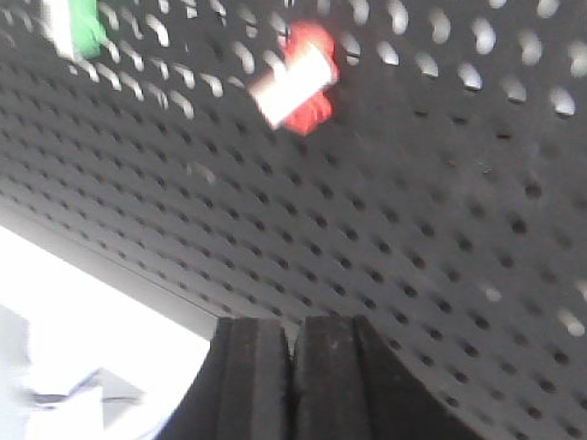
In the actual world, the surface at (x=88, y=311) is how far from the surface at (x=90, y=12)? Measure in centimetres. 18.4 centimetres
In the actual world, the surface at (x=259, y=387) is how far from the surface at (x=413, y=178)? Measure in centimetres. 17.2 centimetres
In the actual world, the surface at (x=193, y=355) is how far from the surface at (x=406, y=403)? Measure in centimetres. 28.1 centimetres
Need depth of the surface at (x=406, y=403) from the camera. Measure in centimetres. 8.3 centimetres
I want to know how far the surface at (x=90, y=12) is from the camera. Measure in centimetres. 28.8 centimetres
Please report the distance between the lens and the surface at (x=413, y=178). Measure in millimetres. 246 millimetres
